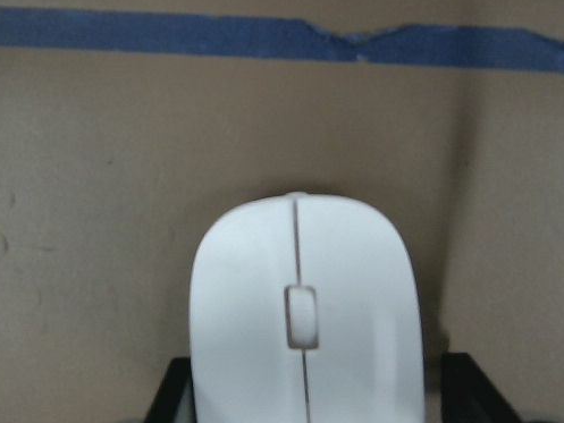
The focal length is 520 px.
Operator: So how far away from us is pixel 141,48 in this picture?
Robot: Approximately 134 millimetres.
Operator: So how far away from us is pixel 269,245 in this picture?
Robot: Approximately 128 millimetres.
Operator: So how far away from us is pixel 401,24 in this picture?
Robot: Approximately 128 millimetres.
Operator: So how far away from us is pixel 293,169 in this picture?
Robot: Approximately 140 millimetres.
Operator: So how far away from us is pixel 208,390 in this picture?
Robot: Approximately 134 millimetres.
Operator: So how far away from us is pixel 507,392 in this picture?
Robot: Approximately 155 millimetres.
